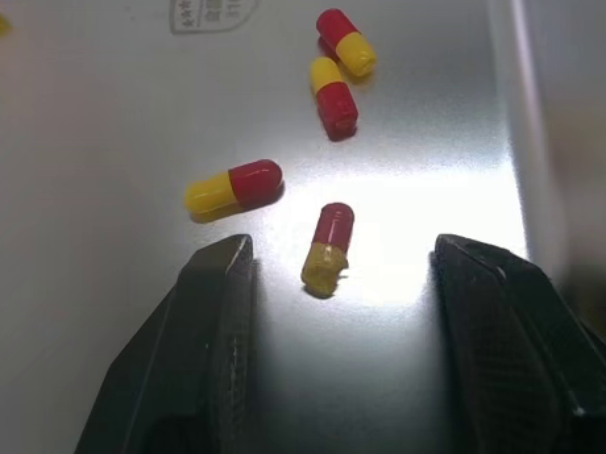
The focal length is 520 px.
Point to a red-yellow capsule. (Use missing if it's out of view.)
328,245
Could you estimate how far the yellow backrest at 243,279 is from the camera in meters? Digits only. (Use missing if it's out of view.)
missing
